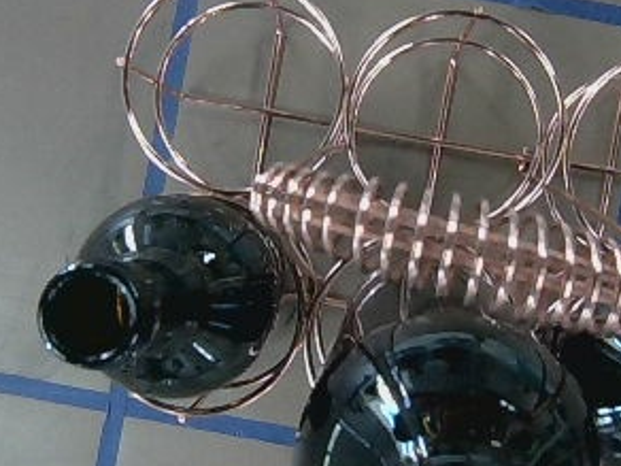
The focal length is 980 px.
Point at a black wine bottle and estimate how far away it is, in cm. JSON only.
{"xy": [166, 303], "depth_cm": 26.4}
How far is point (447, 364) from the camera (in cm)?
21.5
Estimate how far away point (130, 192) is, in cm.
49.6
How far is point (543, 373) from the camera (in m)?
0.223
